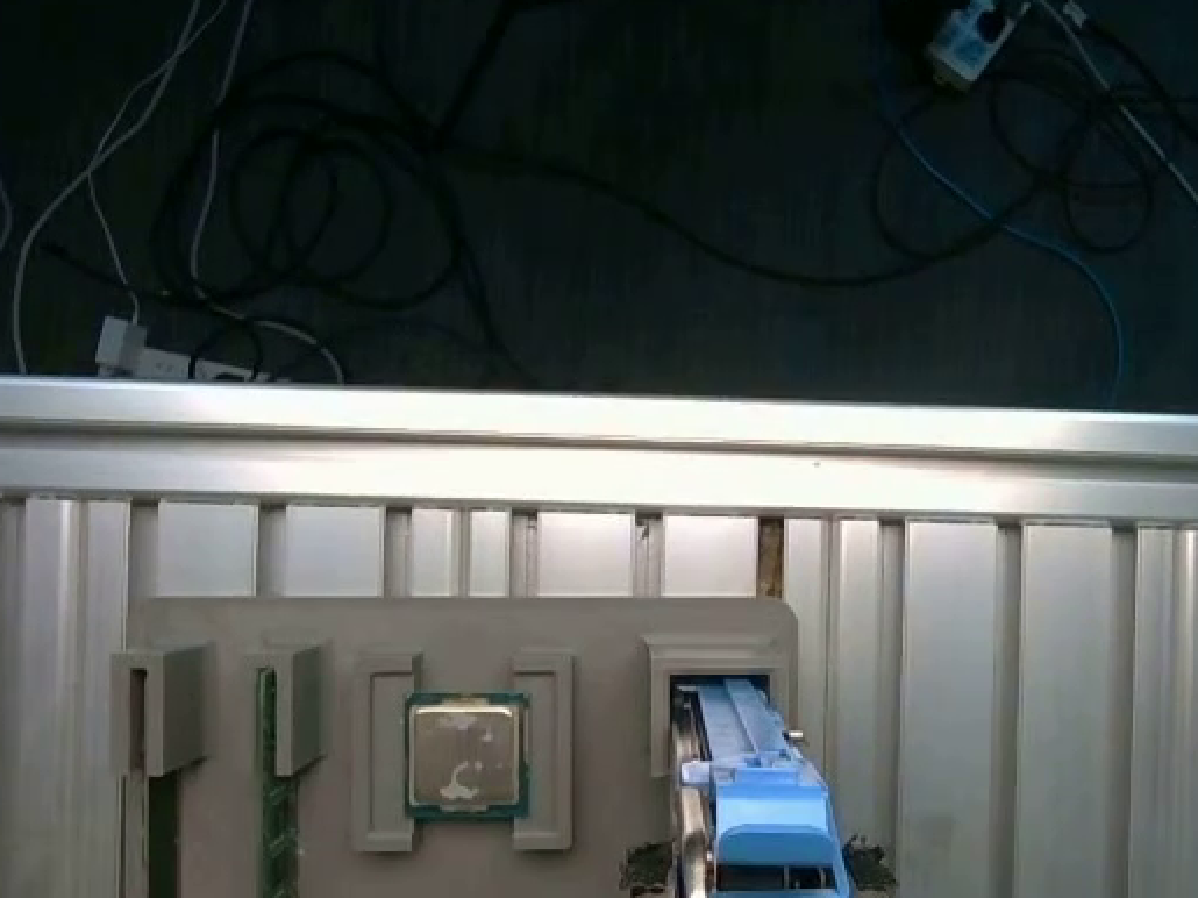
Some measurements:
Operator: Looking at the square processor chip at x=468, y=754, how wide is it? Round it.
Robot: 0.04 m
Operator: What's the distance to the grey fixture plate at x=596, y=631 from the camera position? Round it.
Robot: 0.29 m
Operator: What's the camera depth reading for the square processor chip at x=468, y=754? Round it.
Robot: 0.27 m
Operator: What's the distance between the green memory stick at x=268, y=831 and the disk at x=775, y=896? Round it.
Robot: 0.18 m
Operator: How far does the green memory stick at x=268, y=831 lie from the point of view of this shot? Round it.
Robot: 0.26 m
